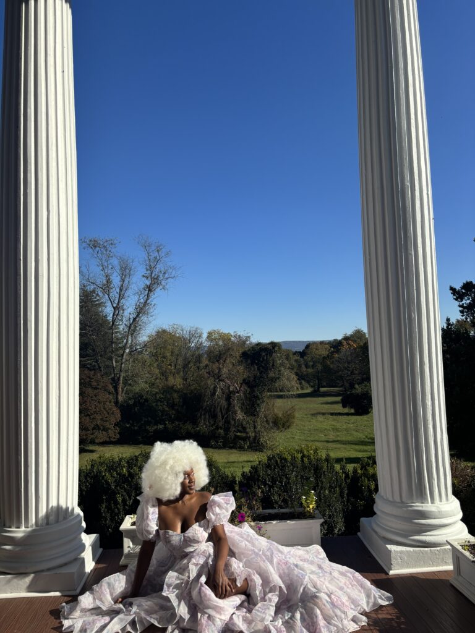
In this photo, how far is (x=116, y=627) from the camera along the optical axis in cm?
306

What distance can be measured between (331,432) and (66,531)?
34.8 feet

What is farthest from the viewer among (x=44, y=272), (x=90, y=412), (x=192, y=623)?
(x=90, y=412)

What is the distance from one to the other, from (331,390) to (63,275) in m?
11.4

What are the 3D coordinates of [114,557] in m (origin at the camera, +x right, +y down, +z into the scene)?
(-1.30, 2.54, 4.81)

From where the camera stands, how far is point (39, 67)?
13.3ft

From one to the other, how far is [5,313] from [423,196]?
12.7 feet

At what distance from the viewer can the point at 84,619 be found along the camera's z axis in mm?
3215

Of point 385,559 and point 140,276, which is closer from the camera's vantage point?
point 385,559

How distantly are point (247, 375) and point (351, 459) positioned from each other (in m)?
3.91

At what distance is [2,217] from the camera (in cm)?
397

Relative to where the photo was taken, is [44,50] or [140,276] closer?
[44,50]

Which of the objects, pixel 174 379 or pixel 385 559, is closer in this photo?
pixel 385 559

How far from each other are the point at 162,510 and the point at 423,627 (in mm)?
2007

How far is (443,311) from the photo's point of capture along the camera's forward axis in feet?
38.7

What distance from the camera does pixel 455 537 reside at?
4.00m

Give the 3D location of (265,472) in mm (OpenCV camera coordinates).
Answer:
(395, 2193, 6398)

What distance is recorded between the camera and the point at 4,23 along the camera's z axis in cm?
410

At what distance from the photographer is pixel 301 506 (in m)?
5.41

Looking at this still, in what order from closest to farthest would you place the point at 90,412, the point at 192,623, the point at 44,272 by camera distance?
the point at 192,623 < the point at 44,272 < the point at 90,412

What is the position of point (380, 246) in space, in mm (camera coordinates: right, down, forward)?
(1333, -654, 4242)

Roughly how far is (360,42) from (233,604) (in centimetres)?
500

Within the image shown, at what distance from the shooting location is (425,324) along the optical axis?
13.5 ft
